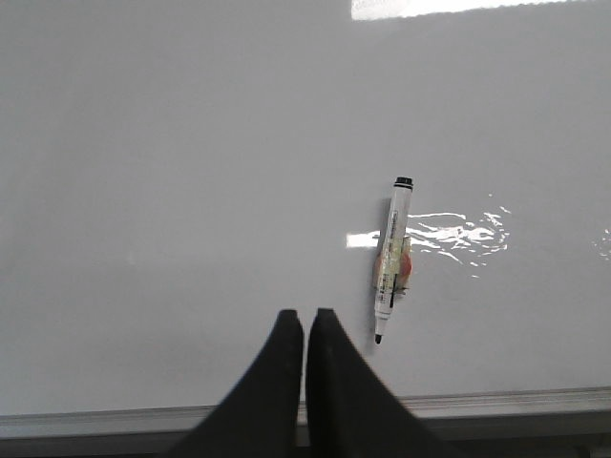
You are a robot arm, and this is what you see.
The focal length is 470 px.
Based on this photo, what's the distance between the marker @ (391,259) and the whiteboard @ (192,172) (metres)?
0.189 m
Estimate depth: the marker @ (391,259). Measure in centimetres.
37.8 cm
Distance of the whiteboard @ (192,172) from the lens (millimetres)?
419 mm
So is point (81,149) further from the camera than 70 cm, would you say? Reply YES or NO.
NO
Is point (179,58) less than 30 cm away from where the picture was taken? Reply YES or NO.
NO
